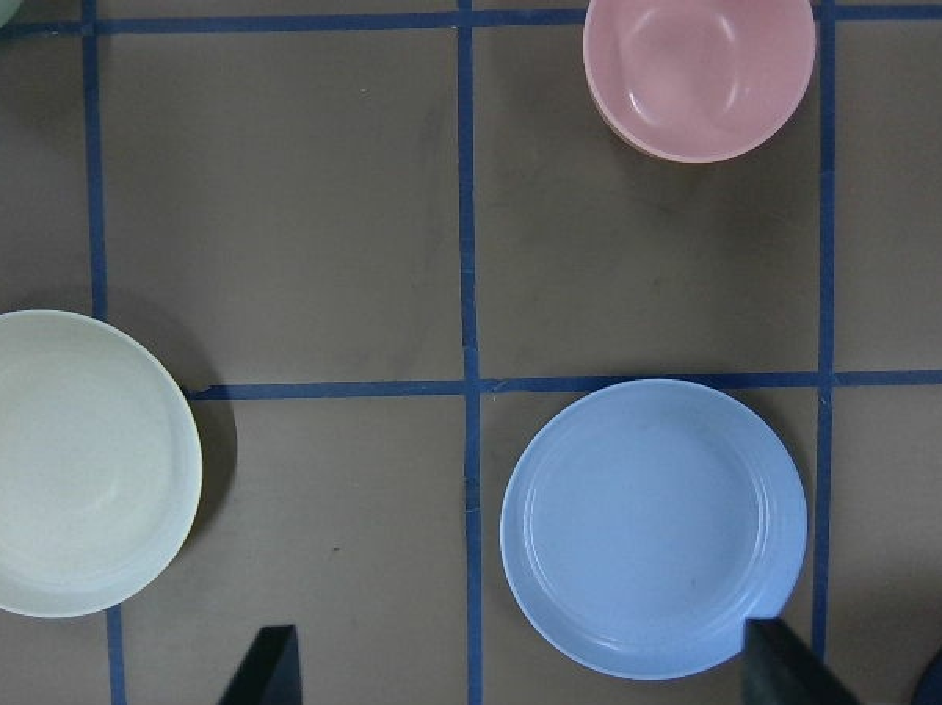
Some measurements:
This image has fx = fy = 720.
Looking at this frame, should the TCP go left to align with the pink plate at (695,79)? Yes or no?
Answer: no
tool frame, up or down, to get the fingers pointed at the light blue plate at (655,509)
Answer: down
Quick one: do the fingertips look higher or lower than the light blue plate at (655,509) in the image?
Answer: lower
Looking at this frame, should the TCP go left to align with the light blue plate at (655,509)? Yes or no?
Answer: no
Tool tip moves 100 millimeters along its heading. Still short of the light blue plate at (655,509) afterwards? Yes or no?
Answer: yes
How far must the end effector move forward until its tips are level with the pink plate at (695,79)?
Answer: 332 millimeters
